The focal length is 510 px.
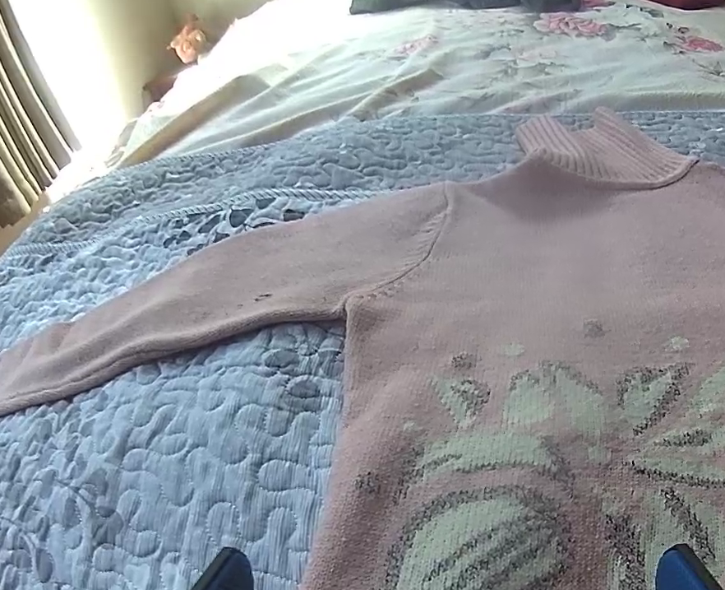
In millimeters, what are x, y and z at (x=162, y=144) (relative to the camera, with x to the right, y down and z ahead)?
(-336, -261, 773)

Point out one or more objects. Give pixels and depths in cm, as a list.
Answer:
- bed (125, 471): 28.4 cm

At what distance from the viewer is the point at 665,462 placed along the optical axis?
208 millimetres

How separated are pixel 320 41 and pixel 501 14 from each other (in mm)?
382

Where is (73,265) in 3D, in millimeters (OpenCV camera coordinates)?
(-343, -52, 529)

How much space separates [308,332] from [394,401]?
0.10 meters

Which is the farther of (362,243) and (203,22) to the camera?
(203,22)

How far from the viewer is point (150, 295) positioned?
17.16 inches

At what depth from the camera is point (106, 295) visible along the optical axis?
0.49 metres

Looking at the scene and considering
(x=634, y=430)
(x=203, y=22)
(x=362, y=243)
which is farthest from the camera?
(x=203, y=22)

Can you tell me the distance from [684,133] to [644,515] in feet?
1.57

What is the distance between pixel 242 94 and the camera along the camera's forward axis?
835 mm

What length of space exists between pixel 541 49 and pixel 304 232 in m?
0.59

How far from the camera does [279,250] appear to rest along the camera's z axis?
43.9 cm

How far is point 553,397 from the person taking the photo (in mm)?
250

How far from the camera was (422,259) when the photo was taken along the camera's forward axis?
0.39 m

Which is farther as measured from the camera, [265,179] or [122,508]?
[265,179]

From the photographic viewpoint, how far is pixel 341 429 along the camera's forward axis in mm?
273
